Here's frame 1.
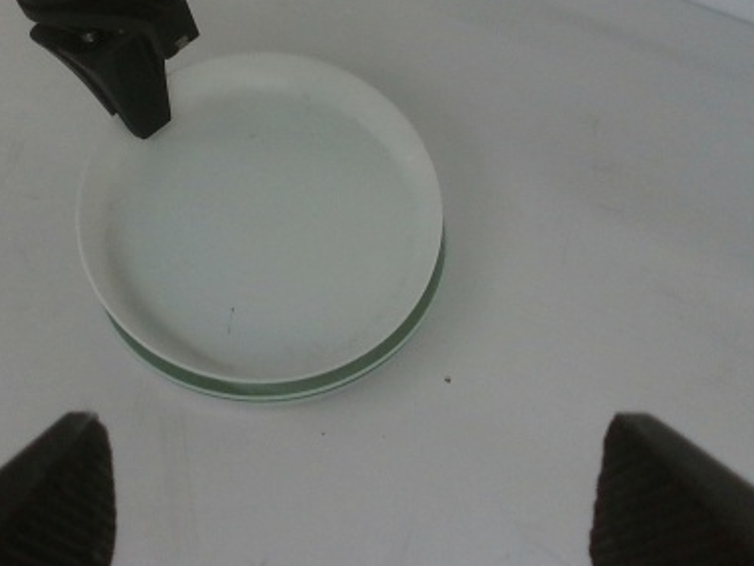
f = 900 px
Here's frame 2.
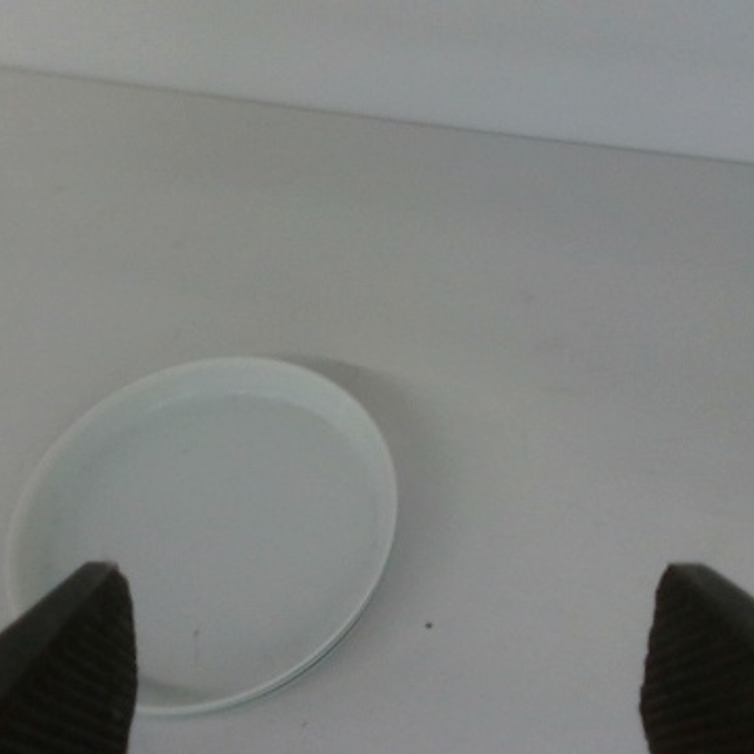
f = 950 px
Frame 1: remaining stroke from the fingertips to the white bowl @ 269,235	366 mm
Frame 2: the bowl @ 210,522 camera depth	478 mm
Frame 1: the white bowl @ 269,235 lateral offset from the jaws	31 mm left
